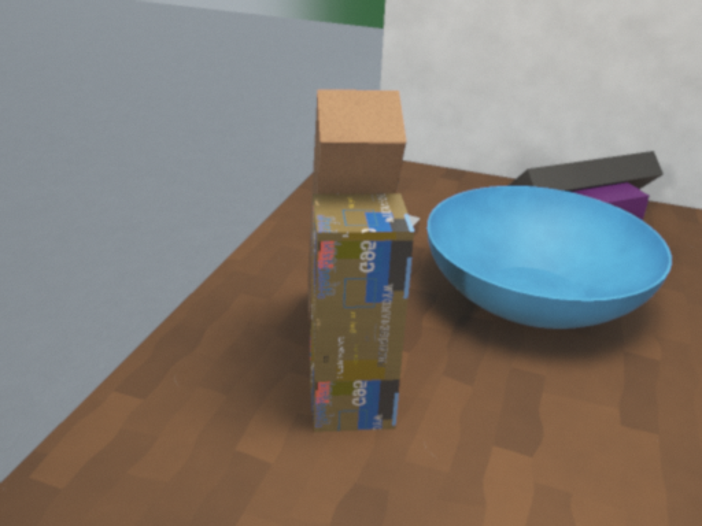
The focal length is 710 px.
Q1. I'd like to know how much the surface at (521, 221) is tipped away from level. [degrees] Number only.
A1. 50

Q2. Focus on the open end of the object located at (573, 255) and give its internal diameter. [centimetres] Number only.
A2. 19.8

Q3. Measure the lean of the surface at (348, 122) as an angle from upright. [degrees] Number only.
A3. 64

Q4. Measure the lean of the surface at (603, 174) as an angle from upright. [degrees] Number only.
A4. 48

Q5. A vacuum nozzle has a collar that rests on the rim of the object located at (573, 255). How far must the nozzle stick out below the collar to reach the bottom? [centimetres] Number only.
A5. 6.1

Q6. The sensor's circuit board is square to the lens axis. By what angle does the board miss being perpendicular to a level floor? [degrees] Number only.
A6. 30

